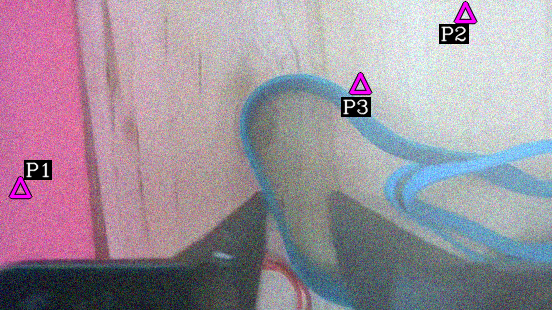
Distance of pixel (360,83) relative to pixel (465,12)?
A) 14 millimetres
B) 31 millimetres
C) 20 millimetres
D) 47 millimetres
D
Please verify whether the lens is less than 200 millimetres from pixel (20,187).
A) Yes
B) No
A
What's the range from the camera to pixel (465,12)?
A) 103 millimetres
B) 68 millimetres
A
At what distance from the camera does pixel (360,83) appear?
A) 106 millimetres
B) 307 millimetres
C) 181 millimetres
A
